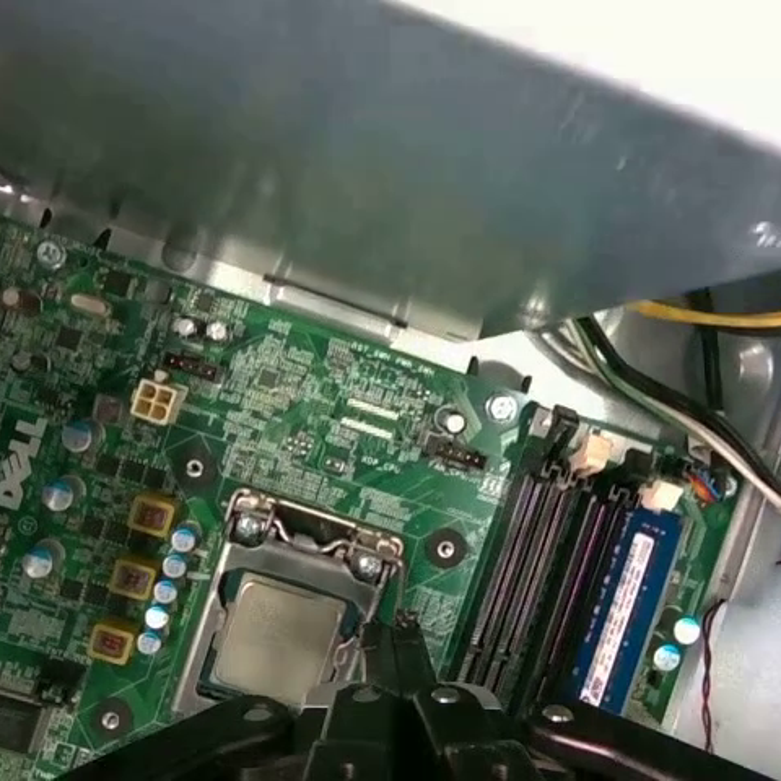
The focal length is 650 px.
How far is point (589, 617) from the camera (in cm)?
17.9
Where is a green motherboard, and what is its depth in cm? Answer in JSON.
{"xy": [13, 490], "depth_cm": 17.8}
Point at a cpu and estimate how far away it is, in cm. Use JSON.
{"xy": [275, 632], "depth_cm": 17.9}
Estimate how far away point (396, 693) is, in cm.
11.2
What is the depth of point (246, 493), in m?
0.180
